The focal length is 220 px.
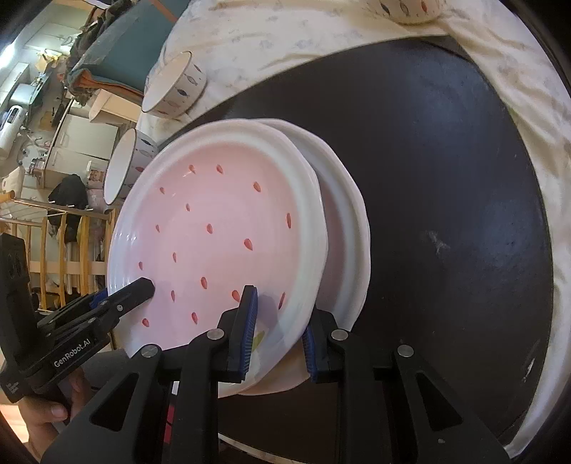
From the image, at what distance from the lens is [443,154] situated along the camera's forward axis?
109 mm

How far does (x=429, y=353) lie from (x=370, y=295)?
0.198 ft

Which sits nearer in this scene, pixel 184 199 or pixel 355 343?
pixel 355 343

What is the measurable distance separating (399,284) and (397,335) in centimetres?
3.4

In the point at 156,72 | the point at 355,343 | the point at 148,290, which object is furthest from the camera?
the point at 156,72

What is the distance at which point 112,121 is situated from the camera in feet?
2.20

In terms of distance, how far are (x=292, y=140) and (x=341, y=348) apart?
0.11 meters

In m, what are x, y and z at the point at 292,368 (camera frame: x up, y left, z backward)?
(-0.067, -0.008, -0.098)

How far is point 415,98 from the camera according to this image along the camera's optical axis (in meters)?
0.12

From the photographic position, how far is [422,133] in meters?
0.12

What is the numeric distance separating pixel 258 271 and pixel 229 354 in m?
0.07

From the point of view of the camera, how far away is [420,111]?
0.382 feet

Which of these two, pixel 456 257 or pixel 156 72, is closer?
pixel 456 257

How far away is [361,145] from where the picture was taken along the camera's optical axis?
140 mm

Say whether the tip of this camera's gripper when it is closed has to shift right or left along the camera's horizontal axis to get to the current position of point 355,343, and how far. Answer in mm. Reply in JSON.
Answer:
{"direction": "right", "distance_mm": 27}

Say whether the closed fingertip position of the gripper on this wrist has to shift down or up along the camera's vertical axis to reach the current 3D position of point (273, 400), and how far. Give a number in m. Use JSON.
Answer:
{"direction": "down", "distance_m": 0.106}

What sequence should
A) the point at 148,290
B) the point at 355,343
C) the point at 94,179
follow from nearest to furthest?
the point at 355,343, the point at 148,290, the point at 94,179

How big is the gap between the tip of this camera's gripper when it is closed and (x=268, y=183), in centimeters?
6.9

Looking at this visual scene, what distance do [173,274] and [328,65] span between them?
9.35 inches

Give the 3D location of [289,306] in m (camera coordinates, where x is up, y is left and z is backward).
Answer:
(-0.031, -0.006, -0.096)

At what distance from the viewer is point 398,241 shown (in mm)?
123

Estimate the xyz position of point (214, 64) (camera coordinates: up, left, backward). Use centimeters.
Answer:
(26.7, 9.7, -25.1)

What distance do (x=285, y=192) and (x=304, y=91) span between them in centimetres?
12.2

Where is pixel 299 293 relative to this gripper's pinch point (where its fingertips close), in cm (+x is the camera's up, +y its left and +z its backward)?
(1.2, -0.9, 3.4)

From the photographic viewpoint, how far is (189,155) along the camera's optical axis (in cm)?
16.1

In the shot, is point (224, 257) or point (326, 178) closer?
point (326, 178)

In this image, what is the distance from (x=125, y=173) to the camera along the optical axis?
20.5 cm
